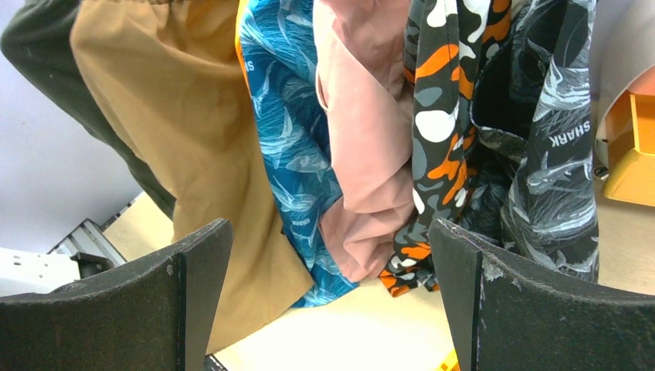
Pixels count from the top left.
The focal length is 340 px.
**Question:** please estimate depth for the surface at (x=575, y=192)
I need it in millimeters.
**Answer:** 251 millimeters

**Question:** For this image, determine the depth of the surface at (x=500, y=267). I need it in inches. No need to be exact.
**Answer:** 4 inches

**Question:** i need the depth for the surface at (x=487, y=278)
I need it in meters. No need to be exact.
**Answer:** 0.10 meters

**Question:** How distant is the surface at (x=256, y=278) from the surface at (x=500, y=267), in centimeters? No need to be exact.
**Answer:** 45 centimeters

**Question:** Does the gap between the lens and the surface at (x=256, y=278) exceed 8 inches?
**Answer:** yes

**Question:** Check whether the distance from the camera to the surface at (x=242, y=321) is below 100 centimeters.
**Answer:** yes

